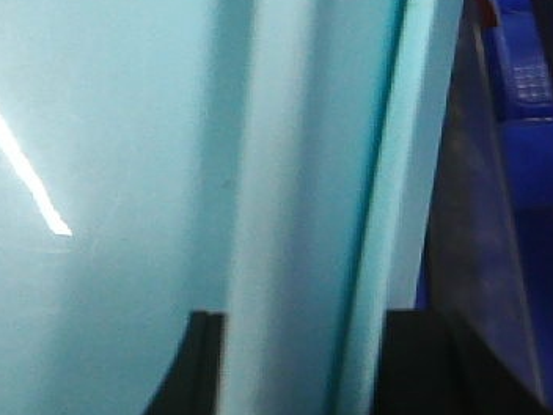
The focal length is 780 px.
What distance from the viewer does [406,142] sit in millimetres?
104

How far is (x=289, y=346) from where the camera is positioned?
8.5 centimetres

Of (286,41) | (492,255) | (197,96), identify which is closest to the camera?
(286,41)

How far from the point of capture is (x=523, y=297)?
0.368 metres

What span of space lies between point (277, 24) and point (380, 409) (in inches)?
1.75

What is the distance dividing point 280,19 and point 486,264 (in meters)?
0.314

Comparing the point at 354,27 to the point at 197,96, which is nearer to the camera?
the point at 354,27

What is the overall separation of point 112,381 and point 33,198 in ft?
0.177

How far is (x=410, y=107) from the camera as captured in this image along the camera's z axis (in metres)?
0.105

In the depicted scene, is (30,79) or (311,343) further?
(30,79)

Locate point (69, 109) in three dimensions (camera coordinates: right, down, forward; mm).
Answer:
(-54, -26, 208)

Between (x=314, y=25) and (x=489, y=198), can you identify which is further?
(x=489, y=198)

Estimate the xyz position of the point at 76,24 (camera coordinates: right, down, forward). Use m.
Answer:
(-0.052, -0.048, 0.202)

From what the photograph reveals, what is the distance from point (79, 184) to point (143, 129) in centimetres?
2.3

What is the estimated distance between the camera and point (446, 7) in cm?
11.8

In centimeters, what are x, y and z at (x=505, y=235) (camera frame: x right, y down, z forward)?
(11.4, 1.4, 38.6)

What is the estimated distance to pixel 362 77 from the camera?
95 millimetres

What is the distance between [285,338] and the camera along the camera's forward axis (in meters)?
0.084

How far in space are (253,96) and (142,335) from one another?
145mm

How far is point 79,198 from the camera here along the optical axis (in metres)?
0.211

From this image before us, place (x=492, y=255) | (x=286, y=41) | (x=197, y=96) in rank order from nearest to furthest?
(x=286, y=41) → (x=197, y=96) → (x=492, y=255)

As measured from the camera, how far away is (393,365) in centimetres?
9.5

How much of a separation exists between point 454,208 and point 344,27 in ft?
1.036
